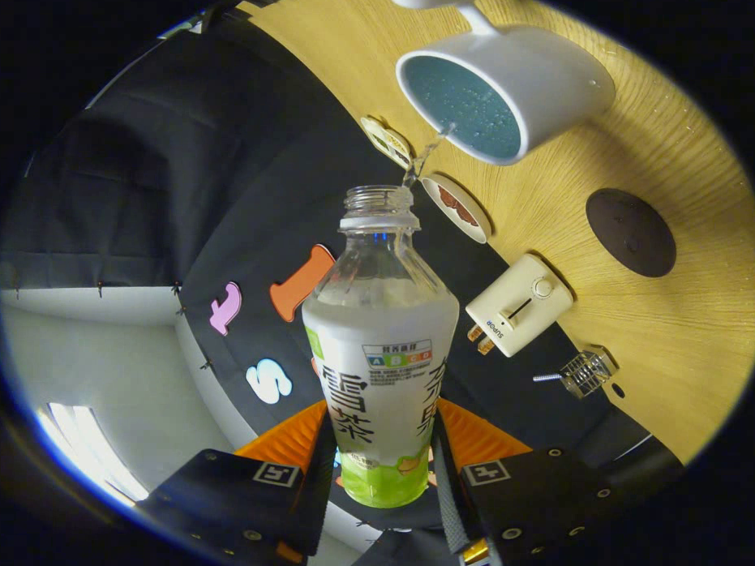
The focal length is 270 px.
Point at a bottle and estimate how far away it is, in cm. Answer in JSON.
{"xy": [379, 307], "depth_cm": 7.9}
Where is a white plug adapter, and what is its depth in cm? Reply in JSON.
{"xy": [526, 299], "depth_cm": 38.6}
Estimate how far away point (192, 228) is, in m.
1.197
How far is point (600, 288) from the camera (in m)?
0.273
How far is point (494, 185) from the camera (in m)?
0.334
